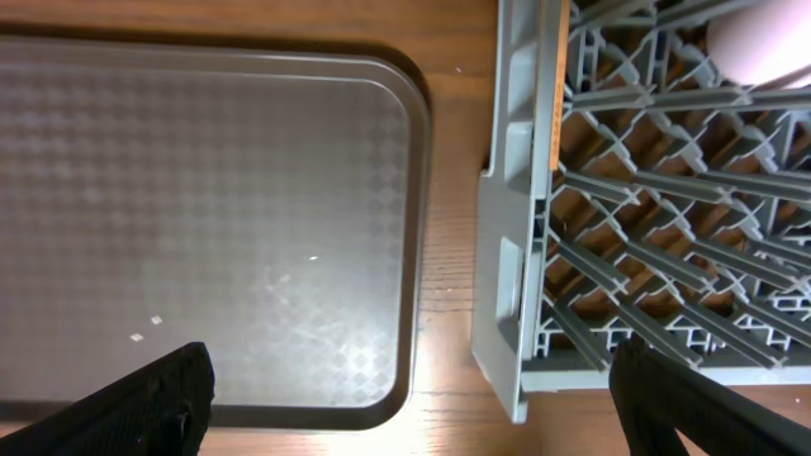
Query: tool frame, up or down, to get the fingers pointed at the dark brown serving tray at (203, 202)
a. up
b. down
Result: b.
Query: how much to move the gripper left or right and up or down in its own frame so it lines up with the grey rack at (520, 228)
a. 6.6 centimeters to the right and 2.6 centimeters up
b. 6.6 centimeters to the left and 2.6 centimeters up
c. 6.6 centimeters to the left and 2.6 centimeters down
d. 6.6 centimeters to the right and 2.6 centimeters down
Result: d.
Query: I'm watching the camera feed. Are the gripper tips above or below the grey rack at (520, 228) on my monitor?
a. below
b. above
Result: a.
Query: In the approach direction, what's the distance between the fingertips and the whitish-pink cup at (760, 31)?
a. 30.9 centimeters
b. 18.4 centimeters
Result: b.
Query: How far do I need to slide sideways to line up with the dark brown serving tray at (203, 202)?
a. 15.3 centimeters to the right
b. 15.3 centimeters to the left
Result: b.
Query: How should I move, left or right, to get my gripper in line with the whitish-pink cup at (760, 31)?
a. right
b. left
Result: a.
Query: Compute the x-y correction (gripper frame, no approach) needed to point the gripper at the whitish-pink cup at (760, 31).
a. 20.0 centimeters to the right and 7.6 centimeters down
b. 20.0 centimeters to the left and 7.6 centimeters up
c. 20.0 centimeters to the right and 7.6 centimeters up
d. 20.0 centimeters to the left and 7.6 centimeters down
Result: c.
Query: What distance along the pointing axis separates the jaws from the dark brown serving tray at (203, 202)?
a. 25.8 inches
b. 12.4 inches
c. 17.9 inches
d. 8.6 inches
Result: d.
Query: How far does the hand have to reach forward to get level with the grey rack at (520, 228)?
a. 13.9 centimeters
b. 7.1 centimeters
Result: a.
